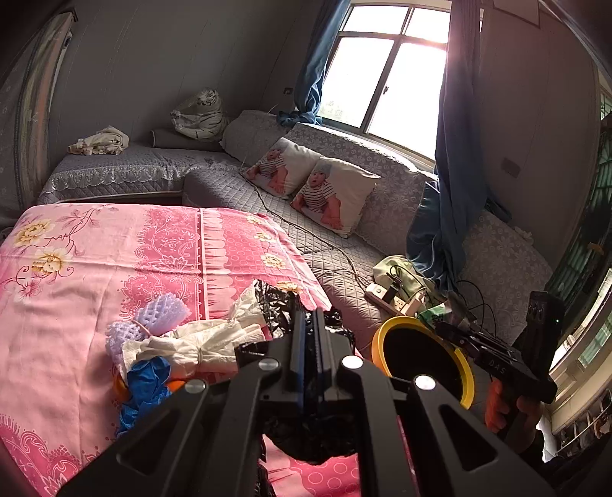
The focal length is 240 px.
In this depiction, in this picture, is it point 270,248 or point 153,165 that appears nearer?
point 270,248

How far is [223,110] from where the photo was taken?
195.1cm

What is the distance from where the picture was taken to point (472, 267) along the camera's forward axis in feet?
2.966

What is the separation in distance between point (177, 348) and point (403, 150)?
180.5 cm

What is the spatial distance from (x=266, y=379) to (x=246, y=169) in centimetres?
172.3

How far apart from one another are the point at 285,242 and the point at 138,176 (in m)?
1.122

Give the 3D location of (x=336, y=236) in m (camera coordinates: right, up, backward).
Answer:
(0.140, 0.110, -1.102)

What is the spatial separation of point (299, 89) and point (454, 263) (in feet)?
5.822

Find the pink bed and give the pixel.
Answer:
[77,306]

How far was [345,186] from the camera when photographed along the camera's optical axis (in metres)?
1.138

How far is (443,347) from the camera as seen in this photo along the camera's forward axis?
0.481 meters

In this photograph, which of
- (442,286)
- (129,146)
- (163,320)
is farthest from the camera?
(129,146)

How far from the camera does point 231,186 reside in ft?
3.881

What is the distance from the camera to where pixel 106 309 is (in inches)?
9.12

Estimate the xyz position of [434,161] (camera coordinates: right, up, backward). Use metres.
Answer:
(0.916, 0.703, -1.397)

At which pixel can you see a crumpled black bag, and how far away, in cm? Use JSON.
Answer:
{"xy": [283, 306], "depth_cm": 15.5}

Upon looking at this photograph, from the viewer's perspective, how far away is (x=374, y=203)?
1197mm

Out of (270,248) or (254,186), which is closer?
(270,248)

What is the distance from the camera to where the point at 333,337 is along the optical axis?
102mm
